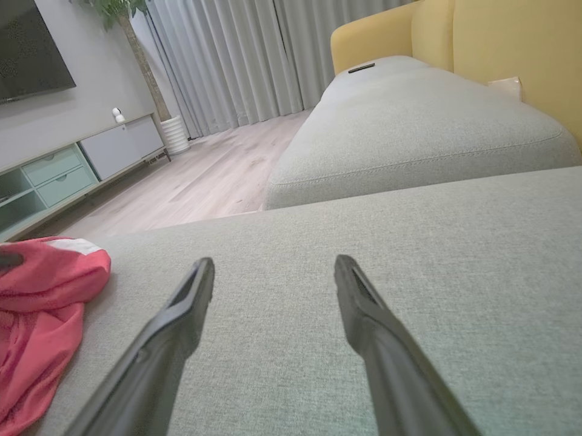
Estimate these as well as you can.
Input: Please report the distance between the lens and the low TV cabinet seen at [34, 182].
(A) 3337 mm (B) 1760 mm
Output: (B)
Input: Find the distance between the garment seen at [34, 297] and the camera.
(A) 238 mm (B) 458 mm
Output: (A)
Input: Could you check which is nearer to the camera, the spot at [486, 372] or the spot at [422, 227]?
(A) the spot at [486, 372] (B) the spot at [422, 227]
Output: (A)
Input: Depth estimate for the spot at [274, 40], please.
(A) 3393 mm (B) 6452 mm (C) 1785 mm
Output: (A)
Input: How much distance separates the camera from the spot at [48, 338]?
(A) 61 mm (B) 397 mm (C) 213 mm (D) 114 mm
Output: (C)
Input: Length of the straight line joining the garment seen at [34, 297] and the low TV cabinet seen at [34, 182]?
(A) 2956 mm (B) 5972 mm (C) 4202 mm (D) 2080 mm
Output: (D)
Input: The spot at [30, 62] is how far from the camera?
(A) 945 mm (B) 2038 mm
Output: (B)
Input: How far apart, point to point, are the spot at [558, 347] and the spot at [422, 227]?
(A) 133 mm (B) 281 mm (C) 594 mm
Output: (A)
